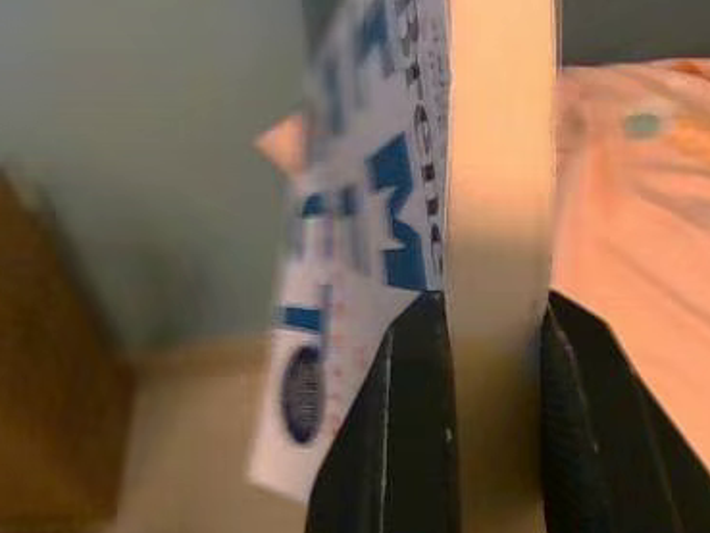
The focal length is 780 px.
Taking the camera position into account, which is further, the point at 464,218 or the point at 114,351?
the point at 114,351

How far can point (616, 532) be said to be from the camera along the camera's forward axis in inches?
2.61

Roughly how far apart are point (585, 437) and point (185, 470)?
92.9 cm

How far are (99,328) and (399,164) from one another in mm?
810

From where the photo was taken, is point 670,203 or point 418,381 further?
point 670,203

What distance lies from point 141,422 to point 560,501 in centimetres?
96.6

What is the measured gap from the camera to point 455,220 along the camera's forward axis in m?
0.09

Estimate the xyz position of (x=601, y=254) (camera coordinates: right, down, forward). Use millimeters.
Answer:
(139, -6, 434)

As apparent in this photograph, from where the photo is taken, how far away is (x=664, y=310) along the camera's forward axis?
415 mm

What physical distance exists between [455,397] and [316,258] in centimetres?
13.3

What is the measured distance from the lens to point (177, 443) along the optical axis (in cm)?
97.3

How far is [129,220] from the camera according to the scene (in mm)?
825

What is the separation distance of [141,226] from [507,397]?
30.62 inches

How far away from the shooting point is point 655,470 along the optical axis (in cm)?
7.1

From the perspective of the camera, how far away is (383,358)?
86 millimetres

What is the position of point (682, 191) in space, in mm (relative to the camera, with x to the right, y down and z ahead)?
(196, -45, 456)

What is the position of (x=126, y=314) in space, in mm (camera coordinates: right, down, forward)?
(-258, 53, 935)

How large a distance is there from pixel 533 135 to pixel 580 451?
1.54 inches

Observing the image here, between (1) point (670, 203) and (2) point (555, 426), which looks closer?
(2) point (555, 426)

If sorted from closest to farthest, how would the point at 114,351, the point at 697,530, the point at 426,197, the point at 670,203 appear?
the point at 697,530 < the point at 426,197 < the point at 670,203 < the point at 114,351

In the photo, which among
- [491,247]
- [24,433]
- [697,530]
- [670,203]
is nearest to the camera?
[697,530]

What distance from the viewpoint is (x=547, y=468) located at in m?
0.09

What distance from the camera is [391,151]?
14.5 cm
